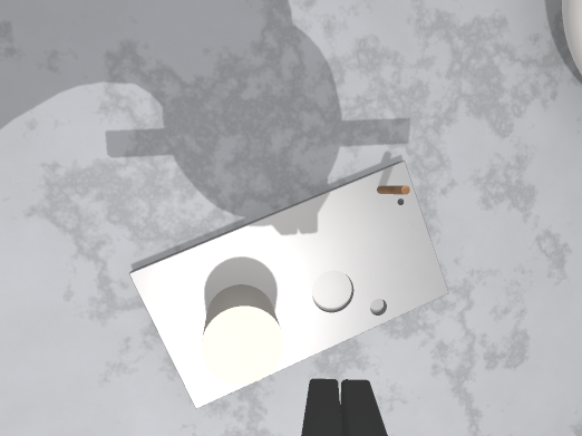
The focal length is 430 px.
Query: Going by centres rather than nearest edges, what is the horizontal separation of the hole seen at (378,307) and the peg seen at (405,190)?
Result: 8.4 cm
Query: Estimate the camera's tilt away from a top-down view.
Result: 9 degrees
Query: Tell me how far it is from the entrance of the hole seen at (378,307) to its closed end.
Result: 0.7 cm
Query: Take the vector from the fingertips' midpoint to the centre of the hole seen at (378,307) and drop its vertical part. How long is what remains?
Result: 6.9 cm
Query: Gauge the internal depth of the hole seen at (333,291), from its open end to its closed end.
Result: 0.5 cm
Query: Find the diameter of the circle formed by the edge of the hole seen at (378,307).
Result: 1.3 cm
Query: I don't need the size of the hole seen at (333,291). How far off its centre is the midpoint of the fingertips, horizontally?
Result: 3.5 cm
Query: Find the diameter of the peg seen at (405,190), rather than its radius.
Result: 0.5 cm
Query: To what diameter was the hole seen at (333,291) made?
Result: 3.0 cm
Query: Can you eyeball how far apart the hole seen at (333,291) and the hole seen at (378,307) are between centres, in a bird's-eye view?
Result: 3.6 cm
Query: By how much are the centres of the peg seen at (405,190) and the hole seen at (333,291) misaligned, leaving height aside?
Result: 7.8 cm
